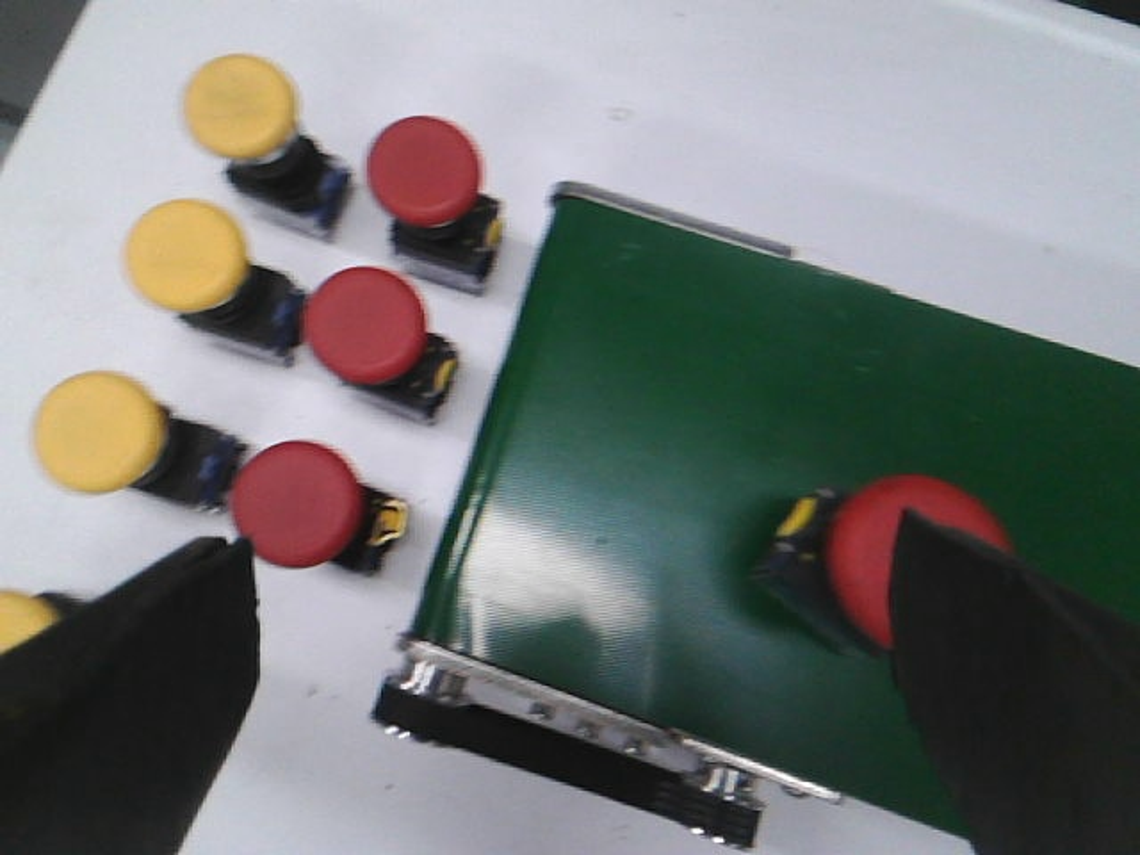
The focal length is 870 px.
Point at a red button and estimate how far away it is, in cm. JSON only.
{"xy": [298, 497], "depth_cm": 25.5}
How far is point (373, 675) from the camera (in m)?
0.31
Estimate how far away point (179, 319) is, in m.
0.34
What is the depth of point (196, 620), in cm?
8.3
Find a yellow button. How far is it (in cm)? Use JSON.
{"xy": [100, 426], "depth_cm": 26.2}
